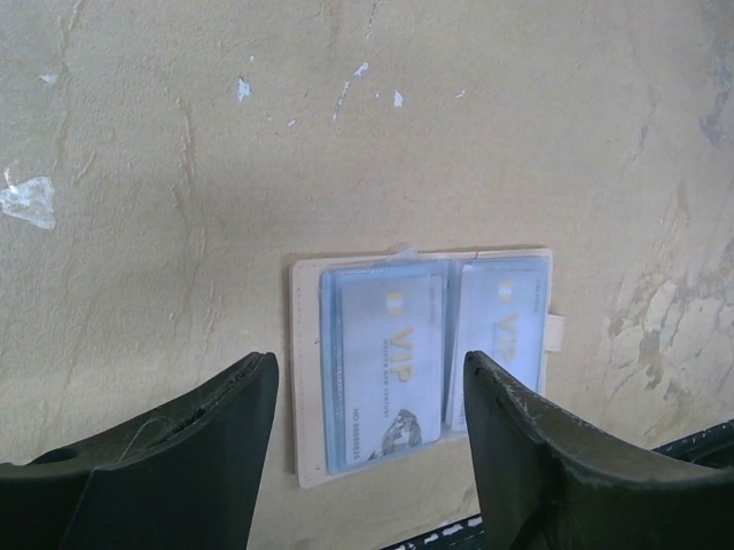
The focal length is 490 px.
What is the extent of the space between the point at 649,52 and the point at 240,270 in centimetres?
29.0

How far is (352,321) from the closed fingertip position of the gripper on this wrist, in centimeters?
7.4

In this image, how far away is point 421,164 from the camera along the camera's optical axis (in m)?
0.238

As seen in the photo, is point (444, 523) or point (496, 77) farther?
point (444, 523)

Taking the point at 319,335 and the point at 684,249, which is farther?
the point at 684,249

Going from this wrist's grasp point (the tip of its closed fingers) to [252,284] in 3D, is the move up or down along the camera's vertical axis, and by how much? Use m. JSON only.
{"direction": "up", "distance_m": 0.022}

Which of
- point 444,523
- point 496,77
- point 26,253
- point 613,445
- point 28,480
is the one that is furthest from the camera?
point 444,523

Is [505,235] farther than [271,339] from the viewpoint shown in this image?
Yes

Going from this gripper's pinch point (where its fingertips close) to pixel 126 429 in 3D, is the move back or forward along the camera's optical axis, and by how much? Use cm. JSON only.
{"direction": "back", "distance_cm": 6.1}

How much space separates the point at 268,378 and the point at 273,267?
8.3 cm

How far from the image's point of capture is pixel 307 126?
210 mm

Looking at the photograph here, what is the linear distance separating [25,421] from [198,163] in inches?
4.35

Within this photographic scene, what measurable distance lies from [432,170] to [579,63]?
0.120 m

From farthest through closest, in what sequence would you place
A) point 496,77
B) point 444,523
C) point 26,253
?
1. point 444,523
2. point 496,77
3. point 26,253

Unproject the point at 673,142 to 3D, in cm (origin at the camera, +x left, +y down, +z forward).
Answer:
(-21.3, -9.2, 32.8)

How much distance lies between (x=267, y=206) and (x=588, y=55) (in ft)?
0.691

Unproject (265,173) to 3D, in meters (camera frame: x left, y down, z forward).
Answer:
(0.041, -0.042, 0.205)

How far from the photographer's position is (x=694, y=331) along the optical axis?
1.218 ft

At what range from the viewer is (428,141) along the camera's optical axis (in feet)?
0.782

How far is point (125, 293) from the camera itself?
18.7 cm

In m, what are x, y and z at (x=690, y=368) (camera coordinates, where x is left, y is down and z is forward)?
(-0.259, 0.075, 0.376)

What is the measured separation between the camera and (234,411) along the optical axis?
0.351 feet

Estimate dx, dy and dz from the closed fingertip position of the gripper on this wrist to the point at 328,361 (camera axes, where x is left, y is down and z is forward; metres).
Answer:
(0.018, 0.012, 0.071)

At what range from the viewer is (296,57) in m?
0.205

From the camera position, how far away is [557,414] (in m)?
0.092

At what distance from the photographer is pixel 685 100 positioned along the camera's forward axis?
327mm
